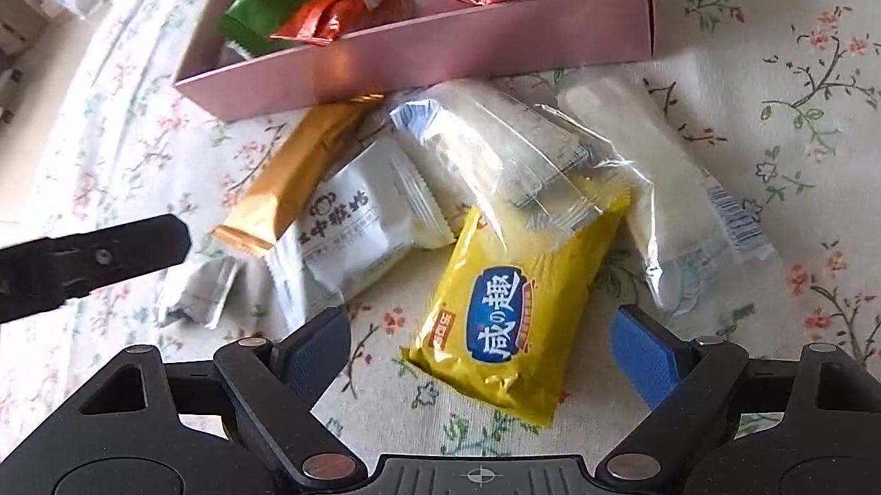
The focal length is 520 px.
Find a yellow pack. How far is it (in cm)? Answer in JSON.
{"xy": [499, 333], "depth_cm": 16.4}
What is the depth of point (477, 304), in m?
0.171
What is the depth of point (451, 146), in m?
0.195
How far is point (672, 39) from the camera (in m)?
0.215
